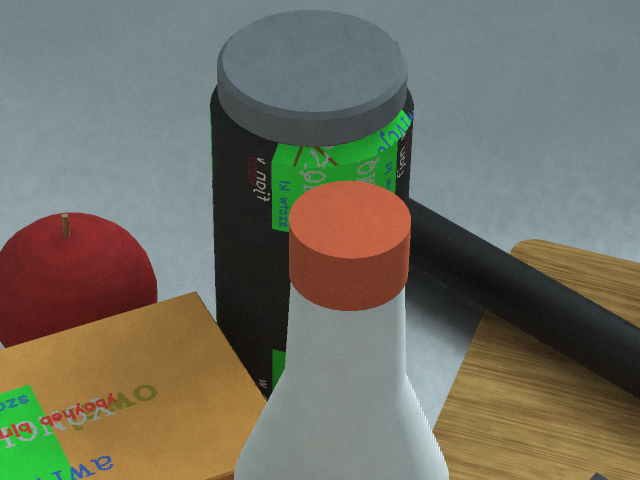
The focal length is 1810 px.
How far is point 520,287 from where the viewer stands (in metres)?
0.739

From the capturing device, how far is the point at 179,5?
3.103 ft

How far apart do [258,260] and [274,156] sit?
4.9cm

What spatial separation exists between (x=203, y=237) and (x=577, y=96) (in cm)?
20.9

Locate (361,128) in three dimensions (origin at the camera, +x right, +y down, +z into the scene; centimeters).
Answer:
(1.4, -3.9, 62.6)

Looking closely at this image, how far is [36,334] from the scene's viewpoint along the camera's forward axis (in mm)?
695

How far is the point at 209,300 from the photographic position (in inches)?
30.31

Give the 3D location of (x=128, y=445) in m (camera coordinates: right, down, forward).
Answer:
(-0.066, 0.071, 0.623)

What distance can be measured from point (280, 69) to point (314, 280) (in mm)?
209

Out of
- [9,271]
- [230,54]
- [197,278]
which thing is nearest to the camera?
[230,54]

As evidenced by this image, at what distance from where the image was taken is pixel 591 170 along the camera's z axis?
0.843 meters

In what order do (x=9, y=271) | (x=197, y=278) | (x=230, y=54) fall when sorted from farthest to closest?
(x=197, y=278), (x=9, y=271), (x=230, y=54)

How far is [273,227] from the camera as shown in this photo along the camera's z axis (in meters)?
0.648

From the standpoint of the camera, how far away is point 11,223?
0.807 metres

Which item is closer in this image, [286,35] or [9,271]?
[286,35]

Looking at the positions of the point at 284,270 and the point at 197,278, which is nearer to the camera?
the point at 284,270

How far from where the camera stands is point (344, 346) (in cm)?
45.1

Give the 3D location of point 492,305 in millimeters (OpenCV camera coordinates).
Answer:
(71, 27, 748)

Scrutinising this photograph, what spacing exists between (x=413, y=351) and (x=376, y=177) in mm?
128

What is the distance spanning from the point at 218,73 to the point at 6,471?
0.156 metres

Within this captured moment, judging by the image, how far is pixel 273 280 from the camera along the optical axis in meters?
0.665

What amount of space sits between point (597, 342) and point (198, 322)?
162 millimetres

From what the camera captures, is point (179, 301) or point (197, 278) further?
point (197, 278)
